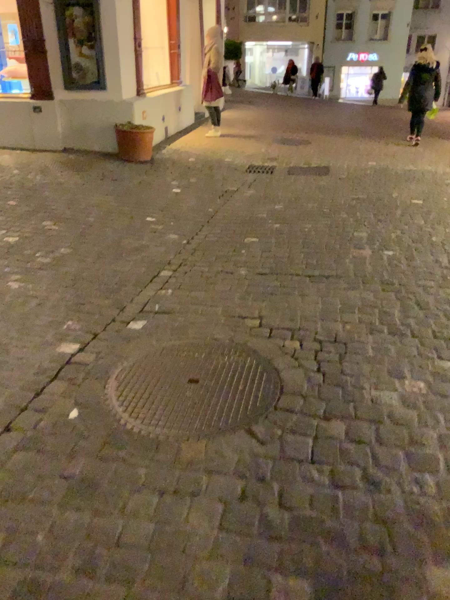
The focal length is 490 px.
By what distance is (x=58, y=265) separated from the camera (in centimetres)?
326

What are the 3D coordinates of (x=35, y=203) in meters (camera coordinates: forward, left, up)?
(4.51, 1.72, 0.82)

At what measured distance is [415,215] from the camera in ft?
14.5

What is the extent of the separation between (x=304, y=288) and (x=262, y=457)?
1458 millimetres

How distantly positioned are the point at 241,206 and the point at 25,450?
3.34 m

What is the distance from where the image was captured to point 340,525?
4.73 ft

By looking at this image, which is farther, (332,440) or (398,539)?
(332,440)

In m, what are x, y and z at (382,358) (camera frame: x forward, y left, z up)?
(2.26, -0.72, -0.30)

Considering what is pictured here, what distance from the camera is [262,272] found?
10.5 feet

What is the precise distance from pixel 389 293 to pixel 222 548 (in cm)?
196

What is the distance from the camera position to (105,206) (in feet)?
15.0

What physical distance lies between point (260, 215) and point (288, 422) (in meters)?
2.78

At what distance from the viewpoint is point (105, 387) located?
207cm

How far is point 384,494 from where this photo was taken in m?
1.54

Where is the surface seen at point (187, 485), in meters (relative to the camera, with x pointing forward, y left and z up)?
(1.58, 0.12, -0.61)

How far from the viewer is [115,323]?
8.51 ft

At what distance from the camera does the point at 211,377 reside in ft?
6.98

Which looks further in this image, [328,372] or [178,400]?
[328,372]

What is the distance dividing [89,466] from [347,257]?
2.36 metres

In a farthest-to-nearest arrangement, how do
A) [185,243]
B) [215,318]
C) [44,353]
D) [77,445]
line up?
[185,243], [215,318], [44,353], [77,445]

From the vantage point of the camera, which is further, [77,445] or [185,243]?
[185,243]

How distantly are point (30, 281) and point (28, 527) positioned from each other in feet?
5.99

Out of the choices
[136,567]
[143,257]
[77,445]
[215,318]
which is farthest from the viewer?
[143,257]
